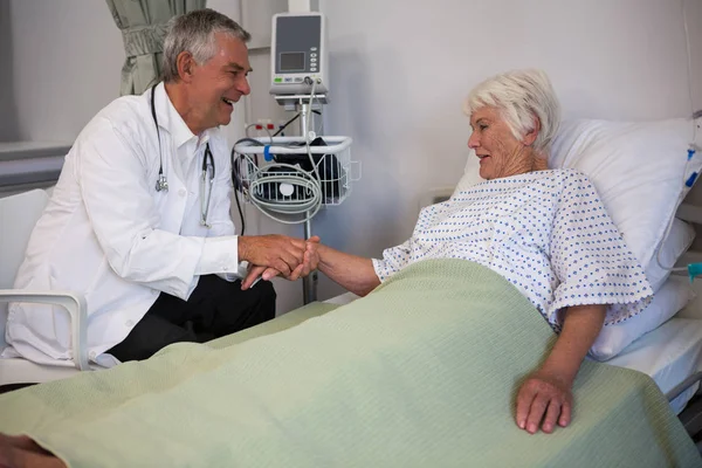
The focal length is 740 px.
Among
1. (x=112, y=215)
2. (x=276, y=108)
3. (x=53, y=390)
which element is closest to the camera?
(x=53, y=390)

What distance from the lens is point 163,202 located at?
2.09 meters

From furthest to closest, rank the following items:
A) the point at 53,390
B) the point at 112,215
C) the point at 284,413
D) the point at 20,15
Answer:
the point at 20,15, the point at 112,215, the point at 53,390, the point at 284,413

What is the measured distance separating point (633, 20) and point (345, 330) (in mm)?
1464

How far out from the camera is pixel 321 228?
3.15 metres

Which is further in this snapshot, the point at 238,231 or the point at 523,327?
the point at 238,231

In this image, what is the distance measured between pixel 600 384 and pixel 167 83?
56.9 inches

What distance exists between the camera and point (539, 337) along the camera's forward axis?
5.49 ft

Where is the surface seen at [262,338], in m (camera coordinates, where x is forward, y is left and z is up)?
(1.46, 0.17, -0.21)

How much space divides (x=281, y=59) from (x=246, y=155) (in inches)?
15.2

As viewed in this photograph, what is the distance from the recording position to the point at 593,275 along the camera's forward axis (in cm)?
169

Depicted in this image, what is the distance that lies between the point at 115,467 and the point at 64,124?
3.19m

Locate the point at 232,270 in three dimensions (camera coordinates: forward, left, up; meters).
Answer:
(2.02, 0.33, -0.10)

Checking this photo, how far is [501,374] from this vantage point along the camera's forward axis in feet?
5.01

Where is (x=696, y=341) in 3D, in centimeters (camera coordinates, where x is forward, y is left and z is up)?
(186, -87, -27)

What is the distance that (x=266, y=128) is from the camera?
2.79 m

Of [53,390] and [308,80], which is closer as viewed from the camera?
[53,390]

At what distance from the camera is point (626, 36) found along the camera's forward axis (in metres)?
2.30

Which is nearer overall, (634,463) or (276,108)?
(634,463)

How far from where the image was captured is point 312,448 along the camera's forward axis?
1232 millimetres

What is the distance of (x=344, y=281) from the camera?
217 centimetres

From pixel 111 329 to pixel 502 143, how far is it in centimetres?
116

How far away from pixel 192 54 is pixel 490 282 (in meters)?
1.08
